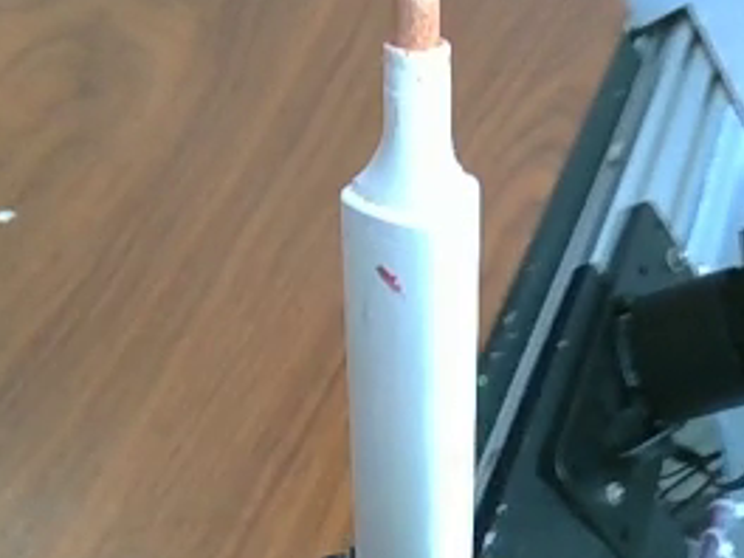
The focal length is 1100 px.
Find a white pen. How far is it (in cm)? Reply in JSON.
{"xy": [415, 201], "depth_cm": 9.2}
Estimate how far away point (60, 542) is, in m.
0.275
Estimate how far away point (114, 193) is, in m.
0.314
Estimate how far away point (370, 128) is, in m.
0.419
